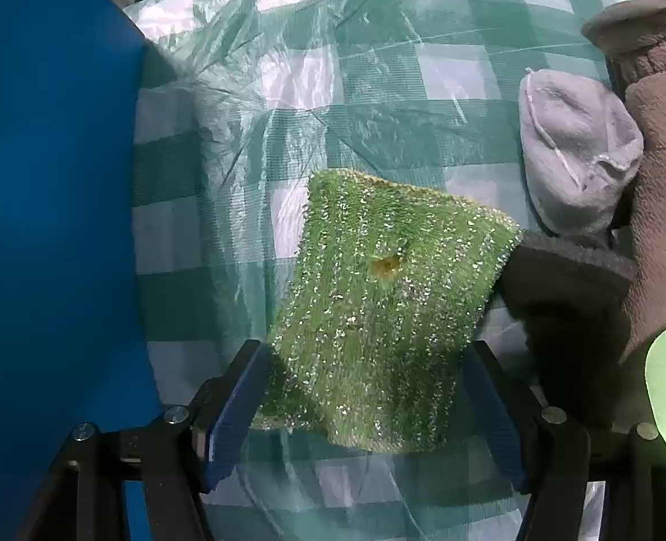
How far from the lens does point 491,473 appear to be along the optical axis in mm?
135

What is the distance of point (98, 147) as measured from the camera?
108mm

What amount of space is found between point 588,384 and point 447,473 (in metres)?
0.08

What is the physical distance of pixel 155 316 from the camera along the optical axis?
0.14m

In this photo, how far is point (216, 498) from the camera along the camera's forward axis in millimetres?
142

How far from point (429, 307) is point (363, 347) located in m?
0.03

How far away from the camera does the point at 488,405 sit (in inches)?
3.43

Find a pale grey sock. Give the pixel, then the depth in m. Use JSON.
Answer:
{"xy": [576, 156], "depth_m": 0.092}

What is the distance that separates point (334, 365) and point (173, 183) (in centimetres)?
10.0

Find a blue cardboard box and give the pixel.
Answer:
(20, 212)

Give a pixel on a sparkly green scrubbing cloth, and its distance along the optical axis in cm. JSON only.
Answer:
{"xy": [383, 320], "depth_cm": 12.2}

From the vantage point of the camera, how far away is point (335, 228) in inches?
4.84

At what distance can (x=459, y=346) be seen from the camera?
118 mm

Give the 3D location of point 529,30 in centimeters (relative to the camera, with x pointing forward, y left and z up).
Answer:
(12.3, -9.7, 12.1)

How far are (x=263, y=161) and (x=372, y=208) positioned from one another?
0.05 m

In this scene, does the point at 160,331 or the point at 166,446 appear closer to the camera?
the point at 166,446

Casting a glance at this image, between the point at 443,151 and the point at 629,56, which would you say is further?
the point at 443,151

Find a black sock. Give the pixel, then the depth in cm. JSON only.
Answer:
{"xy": [570, 314], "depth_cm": 9.5}

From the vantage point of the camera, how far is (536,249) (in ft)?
0.33

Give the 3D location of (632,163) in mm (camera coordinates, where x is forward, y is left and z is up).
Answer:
(78, -97, 34)

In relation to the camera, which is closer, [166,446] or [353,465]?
[166,446]
